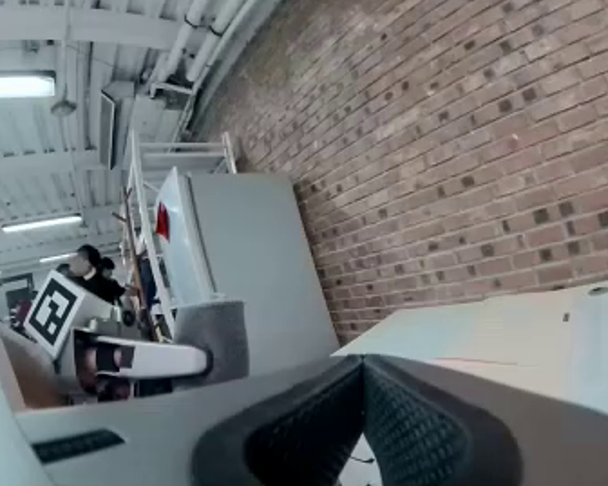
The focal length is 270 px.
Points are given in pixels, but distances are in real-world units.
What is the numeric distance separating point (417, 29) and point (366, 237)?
86.1 centimetres

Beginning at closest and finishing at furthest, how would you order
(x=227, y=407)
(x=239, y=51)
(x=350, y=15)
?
1. (x=227, y=407)
2. (x=350, y=15)
3. (x=239, y=51)

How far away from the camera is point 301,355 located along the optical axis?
3.859 ft

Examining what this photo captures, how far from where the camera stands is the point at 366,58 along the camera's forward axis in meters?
0.958

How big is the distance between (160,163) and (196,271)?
0.952 metres

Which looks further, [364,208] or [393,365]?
[364,208]

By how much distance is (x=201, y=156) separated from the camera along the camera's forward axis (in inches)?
67.84

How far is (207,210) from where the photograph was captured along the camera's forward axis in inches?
42.38

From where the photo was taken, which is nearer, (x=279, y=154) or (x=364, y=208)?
(x=364, y=208)

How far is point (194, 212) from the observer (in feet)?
3.421

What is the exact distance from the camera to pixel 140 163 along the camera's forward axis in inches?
56.59

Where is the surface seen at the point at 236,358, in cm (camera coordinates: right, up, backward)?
(-6.1, -10.0, -23.4)

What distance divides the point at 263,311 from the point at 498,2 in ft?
4.657

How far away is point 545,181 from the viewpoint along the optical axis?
0.574 metres

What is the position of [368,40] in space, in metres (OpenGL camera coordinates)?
(0.234, 0.841, -0.931)

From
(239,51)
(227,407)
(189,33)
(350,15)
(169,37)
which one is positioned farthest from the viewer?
(239,51)

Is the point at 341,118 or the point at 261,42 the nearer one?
the point at 341,118

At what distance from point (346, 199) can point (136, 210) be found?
1.214 metres

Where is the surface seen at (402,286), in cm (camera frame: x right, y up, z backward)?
(39.3, -18.2, -104.7)

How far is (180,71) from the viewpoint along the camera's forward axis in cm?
180.9

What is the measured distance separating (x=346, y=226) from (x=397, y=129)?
0.489 metres

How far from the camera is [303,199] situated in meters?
1.427

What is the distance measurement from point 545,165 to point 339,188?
83.4 cm
